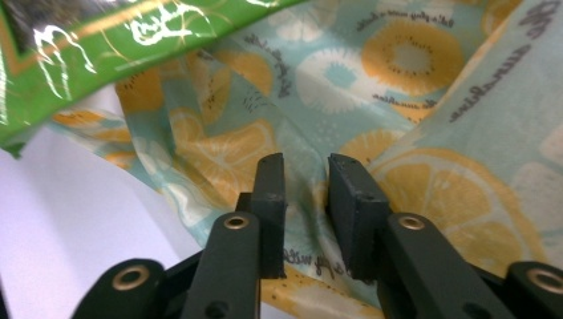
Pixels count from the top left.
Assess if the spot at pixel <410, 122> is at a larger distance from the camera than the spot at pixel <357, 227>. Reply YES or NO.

YES

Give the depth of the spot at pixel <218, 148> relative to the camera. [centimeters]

about 11.6 cm

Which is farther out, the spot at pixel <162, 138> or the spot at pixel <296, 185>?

the spot at pixel <162, 138>

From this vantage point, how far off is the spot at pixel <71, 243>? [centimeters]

about 12.6 cm

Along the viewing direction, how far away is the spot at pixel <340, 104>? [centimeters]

about 13.2 cm

